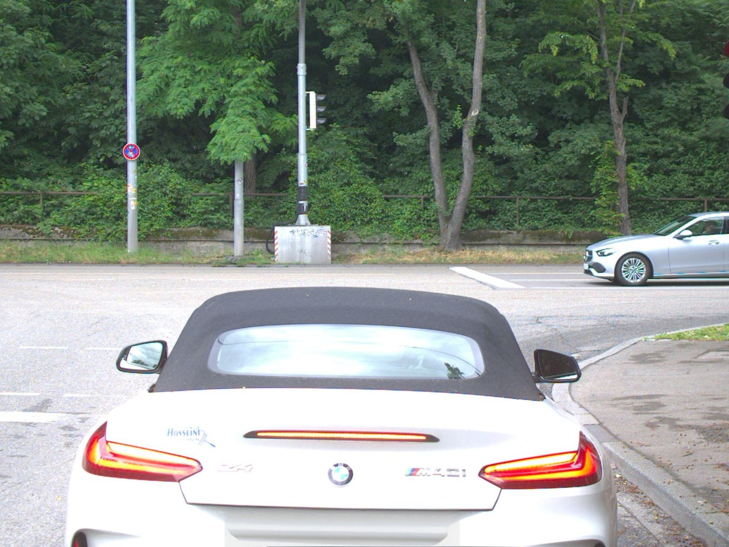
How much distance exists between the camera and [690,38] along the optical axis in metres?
42.8

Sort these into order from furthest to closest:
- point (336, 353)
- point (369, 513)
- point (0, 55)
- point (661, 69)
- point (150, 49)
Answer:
point (661, 69) > point (150, 49) > point (0, 55) > point (336, 353) > point (369, 513)

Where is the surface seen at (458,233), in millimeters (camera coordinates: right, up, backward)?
(2417, 1038, -40282)

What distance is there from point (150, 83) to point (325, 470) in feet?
117

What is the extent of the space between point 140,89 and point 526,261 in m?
12.6

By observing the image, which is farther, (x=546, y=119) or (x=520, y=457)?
(x=546, y=119)

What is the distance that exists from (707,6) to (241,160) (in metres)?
13.2

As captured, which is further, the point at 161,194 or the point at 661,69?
the point at 661,69

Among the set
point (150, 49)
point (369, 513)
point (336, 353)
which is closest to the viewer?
point (369, 513)

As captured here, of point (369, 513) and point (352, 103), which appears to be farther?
point (352, 103)

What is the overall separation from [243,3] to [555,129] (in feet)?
33.0

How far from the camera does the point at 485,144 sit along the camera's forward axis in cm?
4434

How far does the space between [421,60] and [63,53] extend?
10.4m

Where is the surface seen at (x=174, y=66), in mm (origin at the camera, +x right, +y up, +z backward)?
(-5016, 5424, -41211)

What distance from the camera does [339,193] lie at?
135 ft

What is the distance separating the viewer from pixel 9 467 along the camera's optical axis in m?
9.91

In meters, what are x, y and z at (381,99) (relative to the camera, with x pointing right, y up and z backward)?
(0.47, 4.86, -43.83)

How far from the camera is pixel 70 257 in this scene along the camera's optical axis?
3903 cm

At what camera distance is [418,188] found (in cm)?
4182

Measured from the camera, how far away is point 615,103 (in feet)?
142

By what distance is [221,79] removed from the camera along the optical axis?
4078 centimetres

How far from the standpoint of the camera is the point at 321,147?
135ft

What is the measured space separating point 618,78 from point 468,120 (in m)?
4.43
